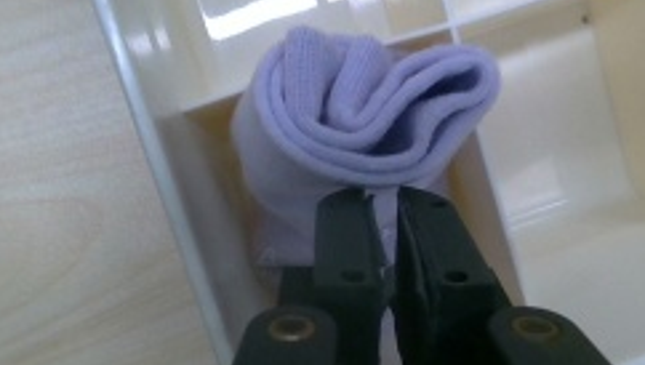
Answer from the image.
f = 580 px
Give me the direct distance from the rolled lilac sock near 369,126 to point 446,355. In meters, please. Roughly 0.033m in a straight line.
Can you tell how far point 86,22 is from the camera? In meters, please. Maybe 0.155m.
What's the distance to point 473,169 from the camera position? In meters, please. Around 0.118m.
